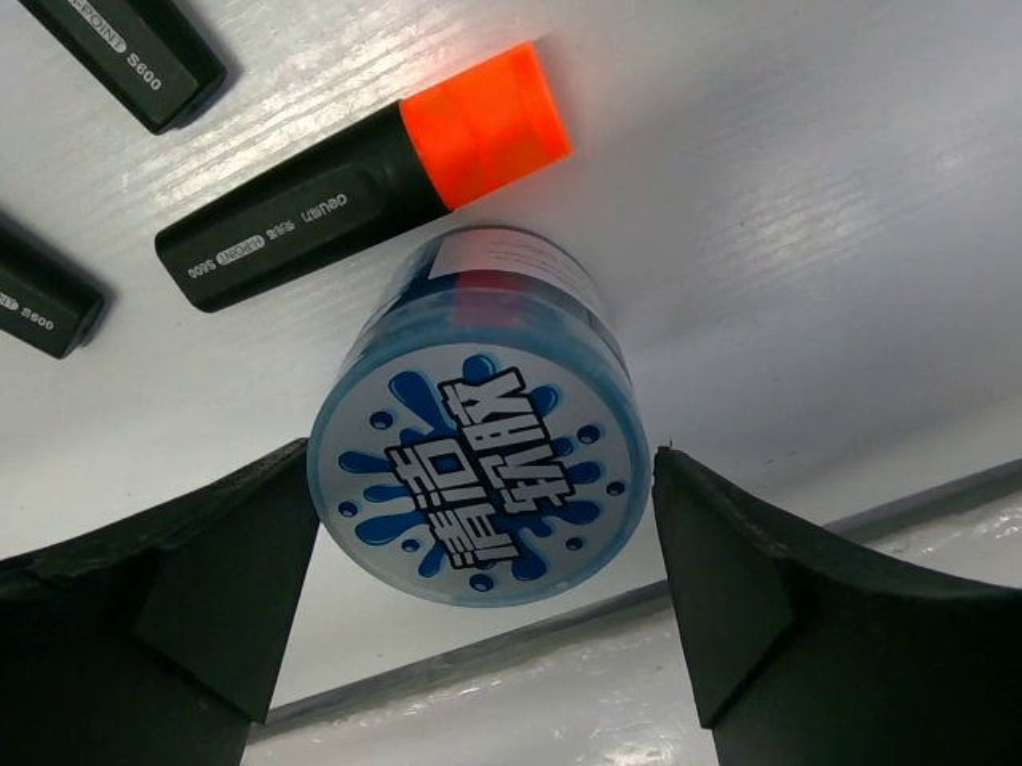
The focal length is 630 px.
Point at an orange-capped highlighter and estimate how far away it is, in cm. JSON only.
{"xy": [467, 136], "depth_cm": 13.8}
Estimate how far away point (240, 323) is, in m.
0.18
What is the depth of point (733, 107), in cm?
14.9
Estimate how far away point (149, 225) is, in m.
0.16
